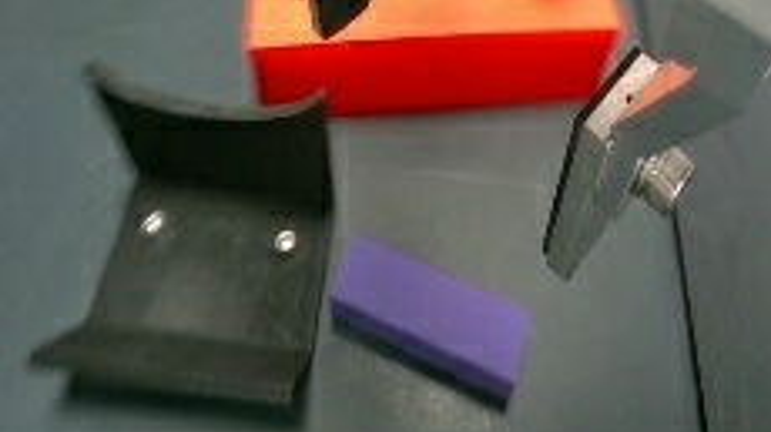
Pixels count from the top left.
What is the longest measurement of the purple bar at x=470, y=333? Round it.
Answer:
0.10 metres
